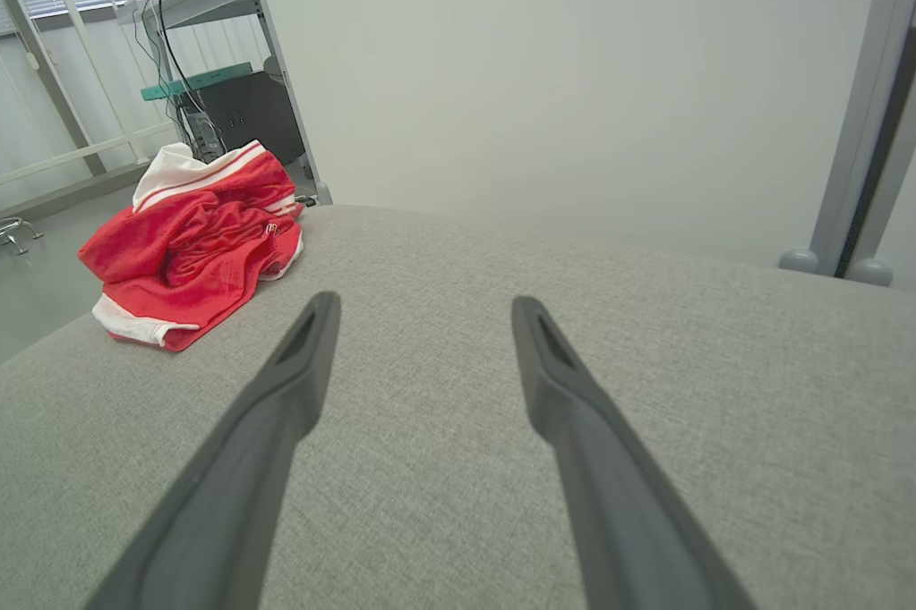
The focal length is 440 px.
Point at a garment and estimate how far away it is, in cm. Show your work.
Pixel: (204, 237)
Opposite edges: (93, 308), (282, 167)
Size in the image = √((282 - 93)² + (308 - 167)²) = 236 px
Actual size ≈ 22.5 cm
Distance = focal length · actual size / size in the image = 440 · 22.5 / 236 = 41.9 cm
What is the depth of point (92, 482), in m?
0.246
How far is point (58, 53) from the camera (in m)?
2.164
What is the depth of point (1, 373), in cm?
36.8
